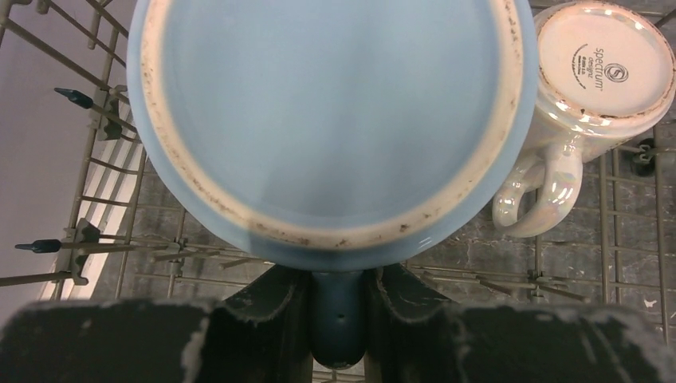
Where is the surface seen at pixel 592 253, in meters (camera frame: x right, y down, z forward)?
(0.234, 0.057, 0.320)

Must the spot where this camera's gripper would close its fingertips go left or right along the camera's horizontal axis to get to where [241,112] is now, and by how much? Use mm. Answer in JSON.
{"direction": "left", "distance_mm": 22}

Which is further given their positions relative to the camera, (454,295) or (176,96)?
(454,295)

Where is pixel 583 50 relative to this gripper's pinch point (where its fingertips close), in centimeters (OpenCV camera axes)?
(13.1, -9.5, 3.5)

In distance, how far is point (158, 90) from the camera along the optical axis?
0.08 m

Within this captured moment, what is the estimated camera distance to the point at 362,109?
0.08 metres

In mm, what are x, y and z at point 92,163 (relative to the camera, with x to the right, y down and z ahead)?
(-209, -24, 283)

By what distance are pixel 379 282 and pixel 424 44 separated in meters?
0.06

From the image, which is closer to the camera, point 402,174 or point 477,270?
point 402,174

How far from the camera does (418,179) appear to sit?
0.08 m

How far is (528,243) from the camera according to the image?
1.057 ft

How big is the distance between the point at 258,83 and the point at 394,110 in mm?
32

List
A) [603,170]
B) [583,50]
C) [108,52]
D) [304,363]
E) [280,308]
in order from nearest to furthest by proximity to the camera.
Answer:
[280,308], [304,363], [583,50], [108,52], [603,170]

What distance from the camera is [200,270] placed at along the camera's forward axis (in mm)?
322

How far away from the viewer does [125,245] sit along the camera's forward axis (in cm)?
28.3

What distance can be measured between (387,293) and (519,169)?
19.5cm

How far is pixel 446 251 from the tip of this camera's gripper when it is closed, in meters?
0.20

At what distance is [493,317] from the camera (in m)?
0.03

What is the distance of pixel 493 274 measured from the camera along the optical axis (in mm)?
317

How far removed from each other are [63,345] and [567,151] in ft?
0.71

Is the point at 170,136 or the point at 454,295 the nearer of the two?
the point at 170,136

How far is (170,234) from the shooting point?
32.5 cm

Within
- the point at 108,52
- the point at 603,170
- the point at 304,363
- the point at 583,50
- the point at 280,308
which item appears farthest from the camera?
the point at 603,170

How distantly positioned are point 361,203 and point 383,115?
2.1 centimetres

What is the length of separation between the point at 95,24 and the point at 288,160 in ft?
0.92

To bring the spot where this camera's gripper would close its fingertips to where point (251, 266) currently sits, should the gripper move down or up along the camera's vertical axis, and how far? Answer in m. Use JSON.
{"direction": "down", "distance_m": 0.050}

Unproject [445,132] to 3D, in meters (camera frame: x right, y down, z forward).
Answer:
(0.023, -0.014, 0.079)
